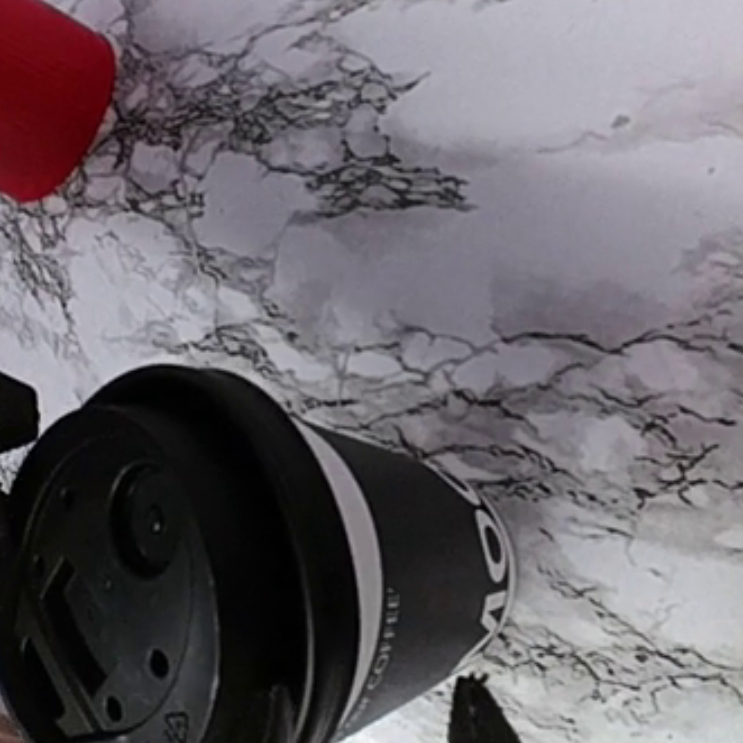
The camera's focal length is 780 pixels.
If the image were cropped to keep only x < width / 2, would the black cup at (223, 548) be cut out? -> no
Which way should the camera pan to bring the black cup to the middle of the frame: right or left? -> left
